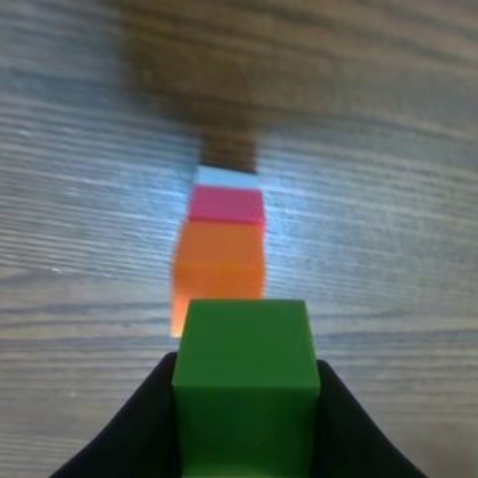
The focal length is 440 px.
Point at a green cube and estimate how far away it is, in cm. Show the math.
Location: (247, 376)
Edges: (174, 389), (319, 389)
Apparent size = 319 − 174 = 145 px
Actual size ≈ 2.6 cm
Depth = focal length × actual size / apparent size = 440 × 2.6 / 145 = 7.9 cm
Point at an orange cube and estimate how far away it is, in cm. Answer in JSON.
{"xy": [221, 264], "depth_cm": 12.7}
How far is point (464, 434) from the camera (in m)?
0.271
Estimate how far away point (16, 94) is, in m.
0.172
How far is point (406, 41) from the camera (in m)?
0.165
